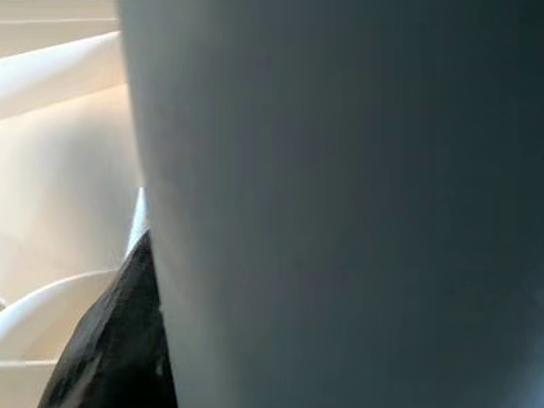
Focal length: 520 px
Range to pixel column 424, row 72?
=> 0.042 meters
What depth does the camera see pixel column 130, row 317 at?
=> 0.064 meters
please estimate depth for pixel column 173, row 9
=> 0.046 meters
How far is pixel column 264, row 9 away from pixel column 258, row 180?
=> 0.016 meters
Along the viewing direction, how far away is pixel column 264, row 9?
=> 0.042 meters
So how far away from us is pixel column 76, row 343 in this picture?
=> 0.065 meters
